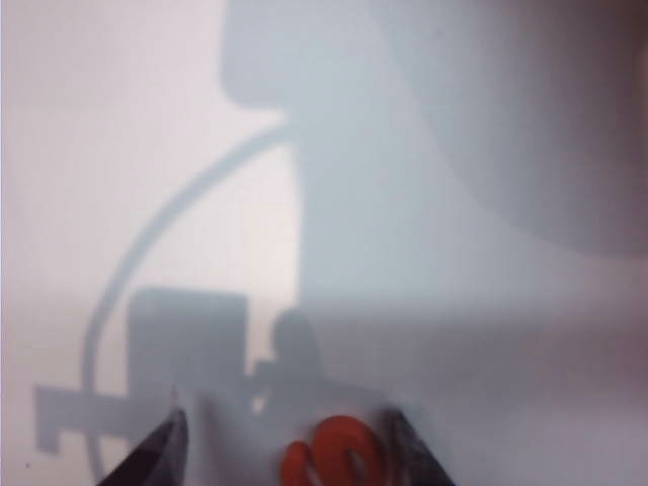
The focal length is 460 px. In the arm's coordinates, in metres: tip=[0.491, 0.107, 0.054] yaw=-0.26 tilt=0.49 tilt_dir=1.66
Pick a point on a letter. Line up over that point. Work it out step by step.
Letter: at (329, 457)
Going straight down, the gripper lands at: (300, 398)
Offset right in the image: about 0.008 m
Offset up in the image: about -0.010 m
Image right, in the arm's axes = (cos(yaw), sin(yaw)) = (cos(-0.26), sin(-0.26)) = (0.966, -0.257)
Image up, in the arm's axes = (-sin(yaw), cos(yaw)) = (0.257, 0.966)
Move = offset right * image right + offset up * image up = 0.008 * (0.966, -0.257) + (-0.010) * (0.257, 0.966) = (0.005, -0.012) m
New position = tip + move = (0.491, 0.107) + (0.005, -0.012) = (0.496, 0.095) m
Distance to move = sqrt(0.005^2 + (-0.012)^2) = 0.013 m
Lined up already (within 0.02 m)? 0.013 < 0.02, so yes
